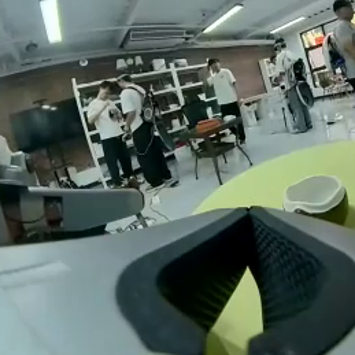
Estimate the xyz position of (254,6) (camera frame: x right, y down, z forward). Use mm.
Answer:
(1374, -3459, 3041)

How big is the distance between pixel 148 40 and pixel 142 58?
0.444 metres

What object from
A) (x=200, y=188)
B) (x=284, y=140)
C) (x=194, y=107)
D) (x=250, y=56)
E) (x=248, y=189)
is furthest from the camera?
(x=250, y=56)

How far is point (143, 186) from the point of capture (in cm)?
315.2

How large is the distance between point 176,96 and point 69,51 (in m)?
2.466

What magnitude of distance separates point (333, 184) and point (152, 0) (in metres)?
3.637

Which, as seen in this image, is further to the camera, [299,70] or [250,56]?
[250,56]

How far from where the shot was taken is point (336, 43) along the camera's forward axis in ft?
4.157

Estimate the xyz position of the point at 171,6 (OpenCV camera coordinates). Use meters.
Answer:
(-0.305, -2.852, 2.842)

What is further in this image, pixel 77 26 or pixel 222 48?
pixel 222 48

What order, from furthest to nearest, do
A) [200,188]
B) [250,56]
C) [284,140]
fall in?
[250,56]
[284,140]
[200,188]

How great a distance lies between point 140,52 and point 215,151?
304.9 cm

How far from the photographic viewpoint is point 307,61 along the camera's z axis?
341.8cm

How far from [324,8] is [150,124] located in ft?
14.222

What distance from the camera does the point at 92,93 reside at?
144.55 inches

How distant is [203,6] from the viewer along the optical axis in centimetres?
297.5

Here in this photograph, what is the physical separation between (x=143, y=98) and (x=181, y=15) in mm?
2185

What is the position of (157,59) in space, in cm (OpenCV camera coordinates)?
(-53.8, -229.6, 382.5)

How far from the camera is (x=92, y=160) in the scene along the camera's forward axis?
4.073 meters

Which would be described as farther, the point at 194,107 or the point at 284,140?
the point at 194,107

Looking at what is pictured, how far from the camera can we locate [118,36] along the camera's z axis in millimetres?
3544

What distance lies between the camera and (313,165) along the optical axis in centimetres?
46.6

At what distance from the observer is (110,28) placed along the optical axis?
2.999 meters
